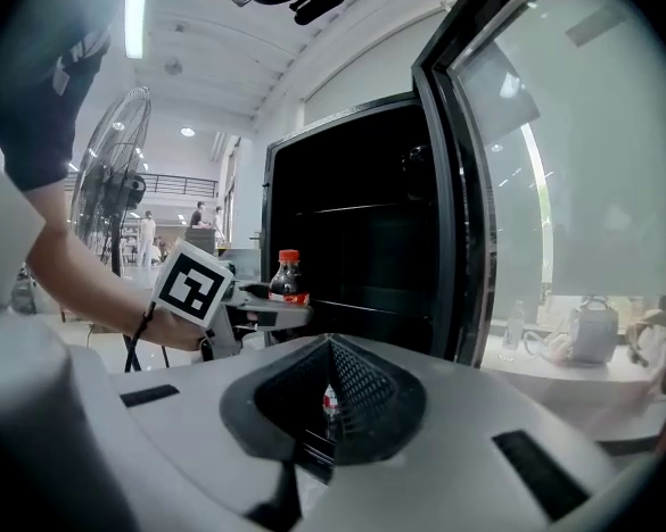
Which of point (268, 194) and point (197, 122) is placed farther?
point (197, 122)

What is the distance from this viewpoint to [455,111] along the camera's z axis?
142mm

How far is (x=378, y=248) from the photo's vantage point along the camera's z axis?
0.543 meters

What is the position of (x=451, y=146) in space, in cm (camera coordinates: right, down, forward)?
(14.7, -14.5, 15.8)

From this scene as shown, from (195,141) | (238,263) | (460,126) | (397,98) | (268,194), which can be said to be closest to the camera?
(460,126)

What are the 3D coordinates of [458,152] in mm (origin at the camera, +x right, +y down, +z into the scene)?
(157, -137, 159)

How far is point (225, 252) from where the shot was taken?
1.297m

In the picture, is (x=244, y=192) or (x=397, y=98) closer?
(x=397, y=98)

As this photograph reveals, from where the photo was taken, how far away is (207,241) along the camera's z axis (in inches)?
98.77

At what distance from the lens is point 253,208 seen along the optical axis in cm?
237.7

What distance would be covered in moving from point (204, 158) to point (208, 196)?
5.725 feet

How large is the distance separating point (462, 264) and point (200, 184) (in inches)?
357.52

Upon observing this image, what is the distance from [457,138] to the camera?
0.504ft

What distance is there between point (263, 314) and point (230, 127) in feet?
11.314

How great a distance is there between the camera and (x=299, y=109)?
5.461 feet

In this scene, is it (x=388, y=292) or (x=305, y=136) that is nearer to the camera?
(x=305, y=136)

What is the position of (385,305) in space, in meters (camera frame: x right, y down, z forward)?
(0.171, 0.130, 0.547)

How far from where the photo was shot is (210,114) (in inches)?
71.49

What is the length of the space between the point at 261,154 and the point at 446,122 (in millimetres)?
2736

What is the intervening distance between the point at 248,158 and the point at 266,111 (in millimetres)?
961

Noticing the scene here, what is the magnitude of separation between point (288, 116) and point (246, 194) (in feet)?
5.114

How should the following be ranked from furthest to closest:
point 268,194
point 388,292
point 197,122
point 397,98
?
point 197,122
point 388,292
point 268,194
point 397,98

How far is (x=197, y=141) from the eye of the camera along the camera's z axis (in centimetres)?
509.7
